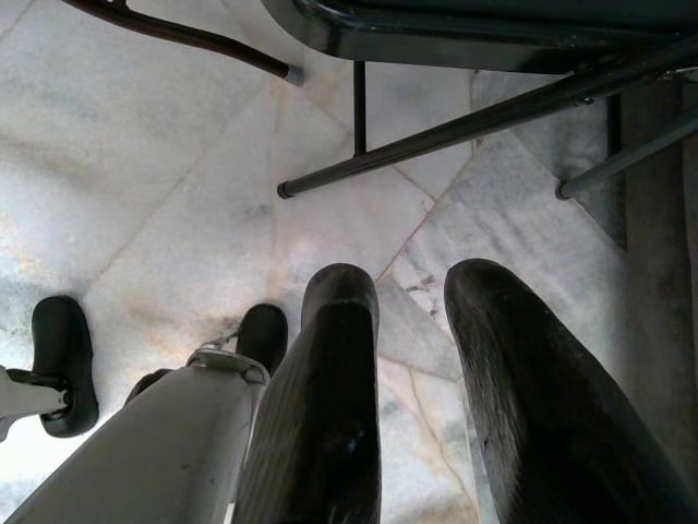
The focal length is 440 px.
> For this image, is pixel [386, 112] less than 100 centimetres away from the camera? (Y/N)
Y
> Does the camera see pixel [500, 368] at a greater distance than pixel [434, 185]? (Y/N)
N
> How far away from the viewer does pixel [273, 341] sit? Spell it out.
sixty-one centimetres
